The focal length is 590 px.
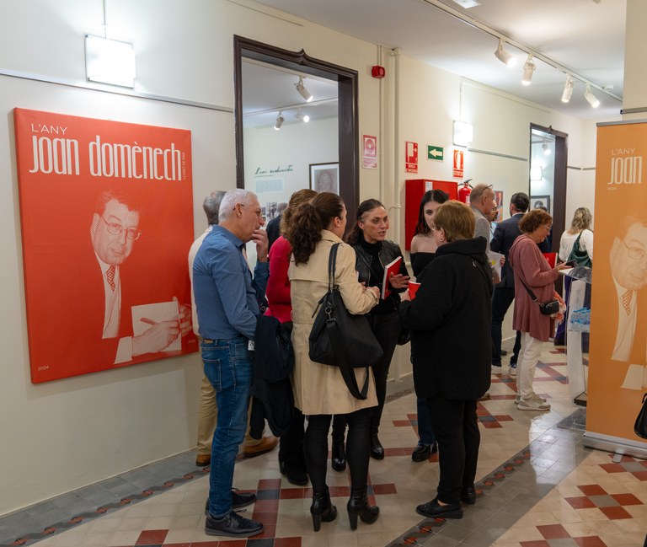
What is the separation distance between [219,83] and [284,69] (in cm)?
211

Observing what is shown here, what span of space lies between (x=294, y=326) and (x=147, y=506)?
131cm

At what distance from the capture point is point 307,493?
323cm

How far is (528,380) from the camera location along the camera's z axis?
4586mm

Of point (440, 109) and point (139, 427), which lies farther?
point (440, 109)

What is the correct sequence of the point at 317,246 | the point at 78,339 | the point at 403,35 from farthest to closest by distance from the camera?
the point at 403,35, the point at 78,339, the point at 317,246

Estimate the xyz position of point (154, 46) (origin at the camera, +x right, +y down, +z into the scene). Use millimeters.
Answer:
(-1002, -1344, 3512)

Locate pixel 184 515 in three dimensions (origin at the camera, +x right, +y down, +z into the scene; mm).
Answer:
(-707, 1226, 3002)

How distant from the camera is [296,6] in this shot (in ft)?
13.9

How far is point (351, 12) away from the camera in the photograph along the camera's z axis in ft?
14.4

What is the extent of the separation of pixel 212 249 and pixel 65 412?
1369mm

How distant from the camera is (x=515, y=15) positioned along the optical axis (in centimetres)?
467

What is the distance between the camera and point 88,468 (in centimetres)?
331

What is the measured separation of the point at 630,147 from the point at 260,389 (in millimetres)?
2637

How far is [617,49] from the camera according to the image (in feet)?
18.6

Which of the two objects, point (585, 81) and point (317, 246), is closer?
point (317, 246)

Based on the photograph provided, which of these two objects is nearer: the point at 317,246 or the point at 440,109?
the point at 317,246

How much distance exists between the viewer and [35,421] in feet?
10.1

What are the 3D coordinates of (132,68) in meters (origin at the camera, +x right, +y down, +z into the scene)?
(-1.07, -1.15, 3.33)

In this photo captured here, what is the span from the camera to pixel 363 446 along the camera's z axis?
274cm

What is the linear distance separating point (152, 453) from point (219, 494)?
40.4 inches

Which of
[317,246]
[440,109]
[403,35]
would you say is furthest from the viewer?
[440,109]

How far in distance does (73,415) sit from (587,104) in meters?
8.00
